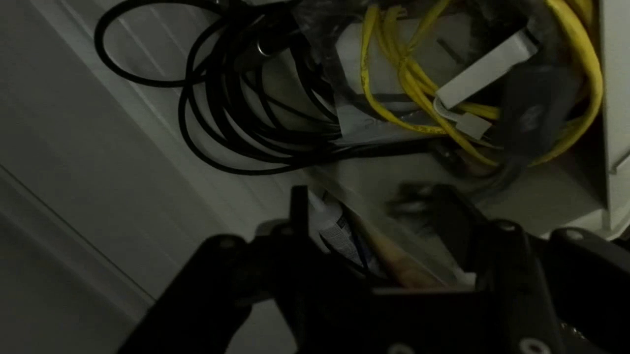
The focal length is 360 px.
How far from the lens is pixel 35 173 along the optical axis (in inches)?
14.96

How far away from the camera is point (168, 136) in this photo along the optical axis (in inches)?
15.00

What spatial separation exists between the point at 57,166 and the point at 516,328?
0.441 meters

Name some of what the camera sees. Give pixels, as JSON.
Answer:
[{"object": "coiled black cable", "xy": [236, 112]}, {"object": "yellow cable", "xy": [408, 68]}]

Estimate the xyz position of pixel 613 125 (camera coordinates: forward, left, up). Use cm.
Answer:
(18.0, -14.7, 2.7)

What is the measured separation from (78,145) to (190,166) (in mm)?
111

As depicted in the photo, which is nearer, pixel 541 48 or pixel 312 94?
pixel 541 48

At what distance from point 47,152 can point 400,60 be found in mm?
360

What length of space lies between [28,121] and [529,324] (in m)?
0.443

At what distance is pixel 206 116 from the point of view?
0.369 meters

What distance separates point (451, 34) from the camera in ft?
0.799

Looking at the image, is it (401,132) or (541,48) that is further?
(401,132)

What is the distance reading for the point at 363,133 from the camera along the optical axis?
0.328 m

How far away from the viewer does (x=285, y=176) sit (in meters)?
0.414

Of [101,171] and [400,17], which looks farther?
[101,171]

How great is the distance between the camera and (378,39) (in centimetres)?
25.8

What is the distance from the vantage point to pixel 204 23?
330 mm

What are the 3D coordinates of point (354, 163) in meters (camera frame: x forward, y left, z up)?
(0.347, -0.036, 0.015)
